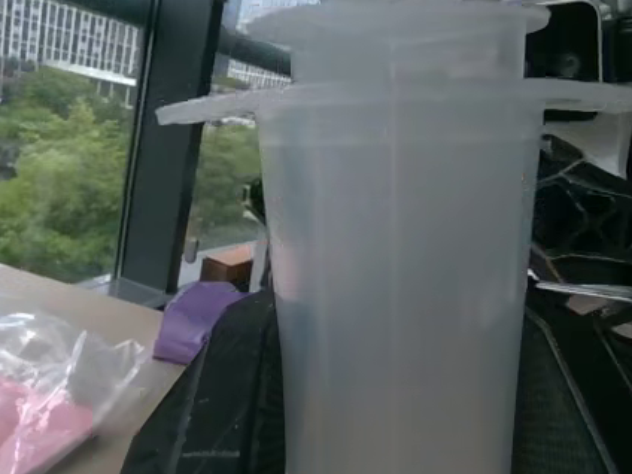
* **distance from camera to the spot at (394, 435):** 75 mm
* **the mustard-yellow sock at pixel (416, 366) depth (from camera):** not in view
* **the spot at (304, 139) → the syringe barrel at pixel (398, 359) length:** 29 mm
